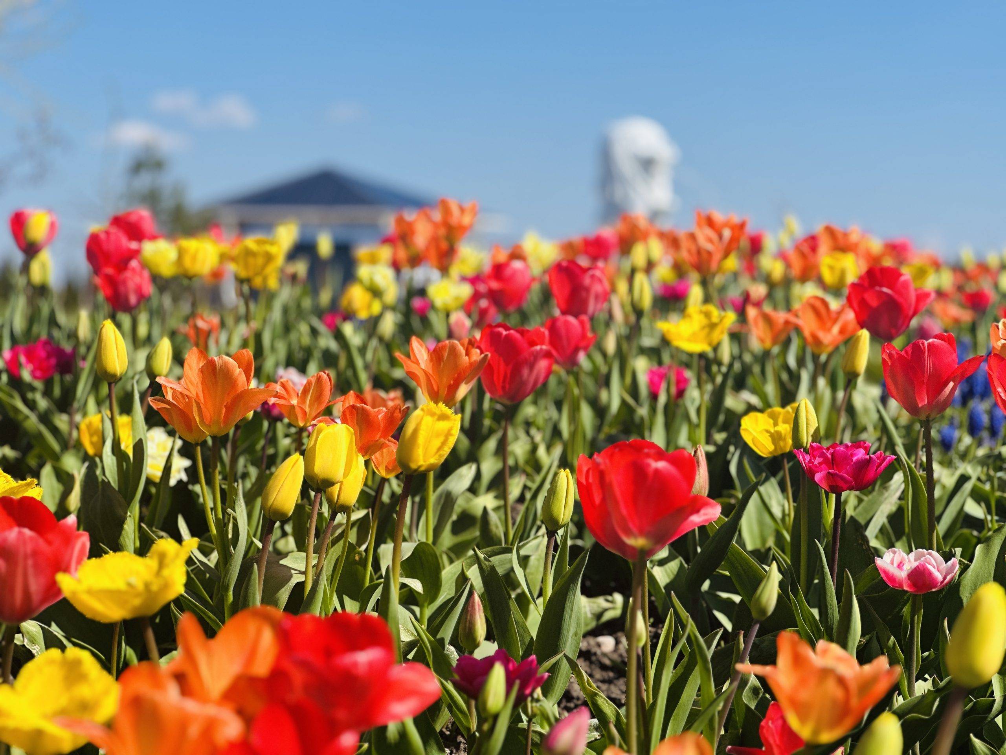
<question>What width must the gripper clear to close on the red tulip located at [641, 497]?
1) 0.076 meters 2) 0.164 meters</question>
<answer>1</answer>
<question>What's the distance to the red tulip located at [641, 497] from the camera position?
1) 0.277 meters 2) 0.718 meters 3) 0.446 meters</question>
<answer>2</answer>
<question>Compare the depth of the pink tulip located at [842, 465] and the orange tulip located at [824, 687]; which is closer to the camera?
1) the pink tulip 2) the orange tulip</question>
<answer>2</answer>
